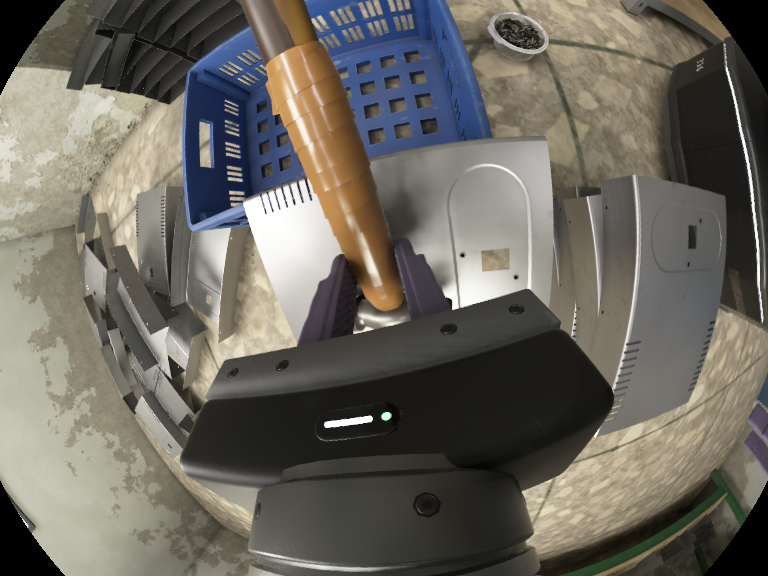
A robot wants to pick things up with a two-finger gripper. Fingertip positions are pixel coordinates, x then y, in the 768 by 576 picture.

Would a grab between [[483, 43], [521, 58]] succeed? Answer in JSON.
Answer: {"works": false, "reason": "finger_hits_object"}

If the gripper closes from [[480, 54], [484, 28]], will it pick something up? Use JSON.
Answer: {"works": false, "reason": "finger_hits_object"}

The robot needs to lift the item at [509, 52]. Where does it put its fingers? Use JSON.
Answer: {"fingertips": [[499, 63], [506, 37]]}

